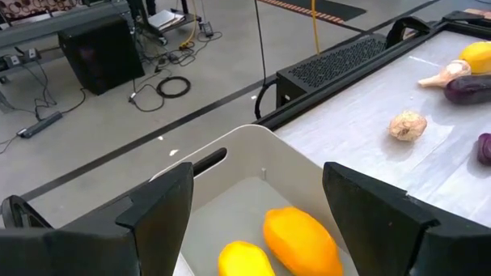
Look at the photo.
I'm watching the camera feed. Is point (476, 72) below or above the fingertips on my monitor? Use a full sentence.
In the camera image, point (476, 72) is above the fingertips.
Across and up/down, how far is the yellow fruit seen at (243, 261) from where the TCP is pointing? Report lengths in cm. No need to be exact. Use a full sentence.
Lining the jaws up with the yellow fruit seen at (243, 261) requires a translation of 0 cm left and 12 cm down.
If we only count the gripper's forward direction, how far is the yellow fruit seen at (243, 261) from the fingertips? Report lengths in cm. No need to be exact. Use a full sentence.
The gripper's remaining advance to be level with the yellow fruit seen at (243, 261) is 7 cm.
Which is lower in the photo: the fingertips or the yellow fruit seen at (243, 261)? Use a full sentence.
In the photo, the yellow fruit seen at (243, 261) appears lower than the fingertips.
